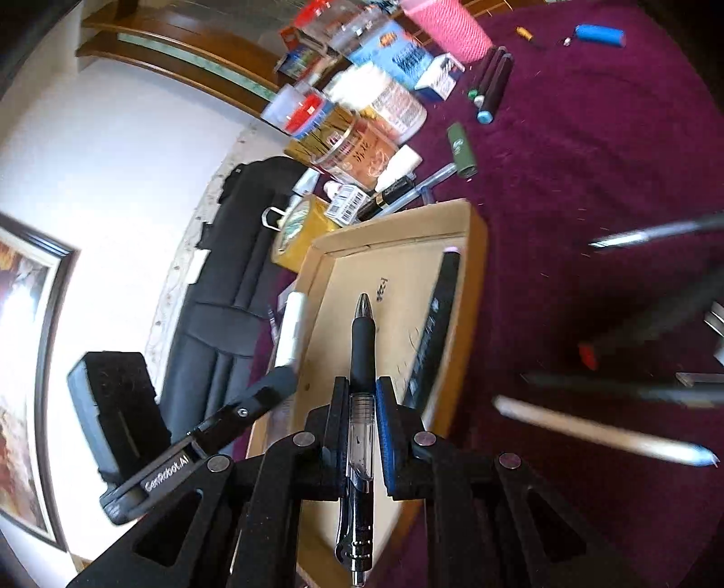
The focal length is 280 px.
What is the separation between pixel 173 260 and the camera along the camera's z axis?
47.40 inches

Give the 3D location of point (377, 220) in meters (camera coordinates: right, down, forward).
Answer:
(0.017, -0.078, 0.228)

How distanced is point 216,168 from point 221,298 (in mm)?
843

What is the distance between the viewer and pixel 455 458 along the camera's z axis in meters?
0.064

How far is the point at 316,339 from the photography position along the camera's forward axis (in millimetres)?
307

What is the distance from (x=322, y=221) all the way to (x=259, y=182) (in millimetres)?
1165

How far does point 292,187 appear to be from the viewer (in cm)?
130.9

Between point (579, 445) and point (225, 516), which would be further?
point (579, 445)

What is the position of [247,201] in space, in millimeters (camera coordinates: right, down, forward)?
(-544, -546, 1220)

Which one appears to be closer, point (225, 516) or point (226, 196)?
point (225, 516)

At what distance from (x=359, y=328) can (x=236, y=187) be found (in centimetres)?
140.8

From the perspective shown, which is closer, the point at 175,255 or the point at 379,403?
the point at 379,403

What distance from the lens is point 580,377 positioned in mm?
106

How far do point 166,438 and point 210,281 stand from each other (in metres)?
1.112

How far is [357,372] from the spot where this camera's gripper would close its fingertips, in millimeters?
17

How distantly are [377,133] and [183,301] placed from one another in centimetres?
128.7

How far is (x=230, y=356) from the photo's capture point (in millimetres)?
1109

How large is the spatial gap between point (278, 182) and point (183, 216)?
55.7cm

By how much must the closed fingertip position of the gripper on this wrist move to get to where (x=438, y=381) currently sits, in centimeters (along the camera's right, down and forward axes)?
(4.1, -0.1, 0.7)

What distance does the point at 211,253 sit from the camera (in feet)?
3.740

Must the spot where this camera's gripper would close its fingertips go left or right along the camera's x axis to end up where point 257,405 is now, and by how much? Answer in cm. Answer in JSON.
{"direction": "left", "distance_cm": 5.8}

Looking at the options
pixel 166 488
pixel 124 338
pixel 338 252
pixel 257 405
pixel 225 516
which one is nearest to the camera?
pixel 225 516

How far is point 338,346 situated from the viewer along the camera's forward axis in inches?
10.72

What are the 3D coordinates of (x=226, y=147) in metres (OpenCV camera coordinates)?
(-0.799, -1.003, 1.349)

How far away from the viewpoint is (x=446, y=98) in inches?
10.97

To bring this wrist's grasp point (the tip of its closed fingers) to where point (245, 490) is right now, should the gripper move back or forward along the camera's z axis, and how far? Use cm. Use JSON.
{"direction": "back", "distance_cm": 7.2}

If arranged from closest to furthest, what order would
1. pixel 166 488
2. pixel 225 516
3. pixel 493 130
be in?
pixel 225 516, pixel 166 488, pixel 493 130
